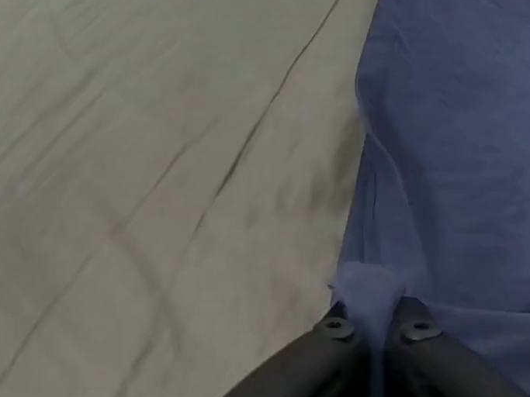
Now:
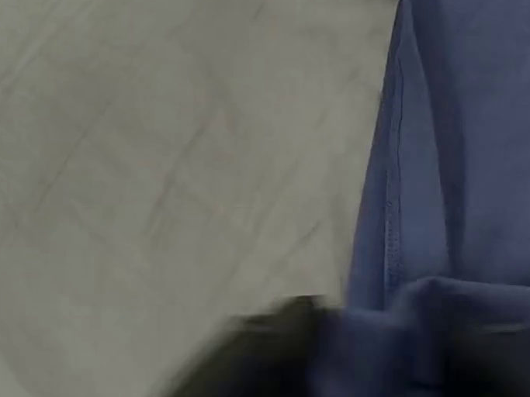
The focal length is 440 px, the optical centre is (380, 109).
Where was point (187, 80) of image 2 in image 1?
[128, 287]
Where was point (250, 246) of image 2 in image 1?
out of view
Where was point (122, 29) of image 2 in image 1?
[63, 210]
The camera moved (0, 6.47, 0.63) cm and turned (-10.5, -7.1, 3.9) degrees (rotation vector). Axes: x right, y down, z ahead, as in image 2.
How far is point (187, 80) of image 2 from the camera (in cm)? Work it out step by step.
Match in image 1: (128, 287)
Lens distortion: too large to triangulate
Depth ≈ 17.9 cm
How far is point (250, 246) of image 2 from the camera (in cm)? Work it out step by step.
Match in image 1: out of view, so can't triangulate
Depth ≈ 14.3 cm
